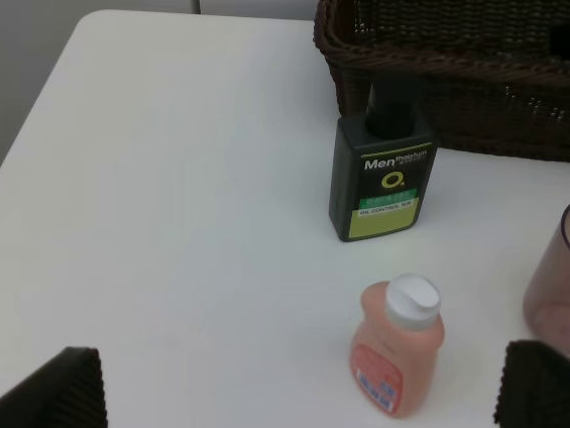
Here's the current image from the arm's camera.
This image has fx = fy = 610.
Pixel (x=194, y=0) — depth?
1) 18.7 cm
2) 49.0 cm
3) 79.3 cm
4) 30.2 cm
3)
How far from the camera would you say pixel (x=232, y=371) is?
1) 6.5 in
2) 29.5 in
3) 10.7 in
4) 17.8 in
4)
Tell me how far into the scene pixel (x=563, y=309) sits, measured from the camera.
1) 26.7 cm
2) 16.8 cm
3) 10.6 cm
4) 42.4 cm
4)
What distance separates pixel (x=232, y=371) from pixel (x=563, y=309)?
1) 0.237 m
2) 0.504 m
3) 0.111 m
1)
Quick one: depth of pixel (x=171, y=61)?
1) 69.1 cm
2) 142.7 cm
1)
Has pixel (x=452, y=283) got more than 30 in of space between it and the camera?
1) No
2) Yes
1)
